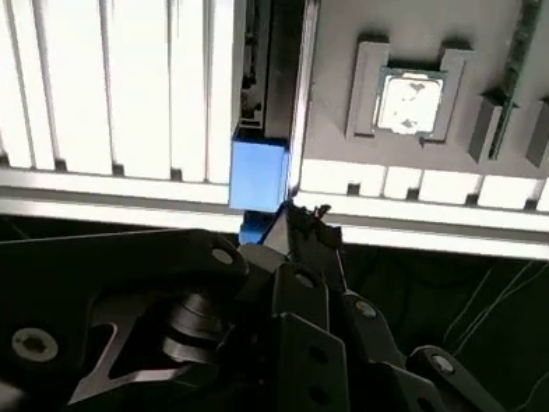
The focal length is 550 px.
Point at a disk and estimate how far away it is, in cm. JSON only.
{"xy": [261, 175], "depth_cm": 20.0}
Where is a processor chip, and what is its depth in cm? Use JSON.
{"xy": [410, 101], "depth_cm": 31.5}
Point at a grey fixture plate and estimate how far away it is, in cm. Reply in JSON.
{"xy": [397, 10], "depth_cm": 30.0}
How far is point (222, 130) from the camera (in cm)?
35.2
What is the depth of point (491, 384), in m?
1.523
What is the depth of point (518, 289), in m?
1.360
